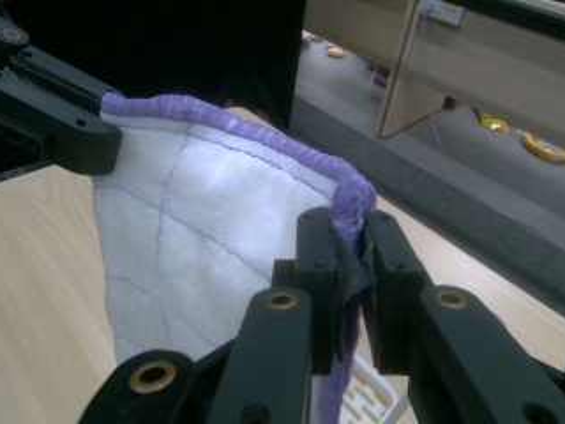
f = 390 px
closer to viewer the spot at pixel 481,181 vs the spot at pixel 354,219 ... spot at pixel 354,219
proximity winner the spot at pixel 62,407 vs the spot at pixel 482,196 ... spot at pixel 62,407
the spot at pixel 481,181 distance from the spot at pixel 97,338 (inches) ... 67.1
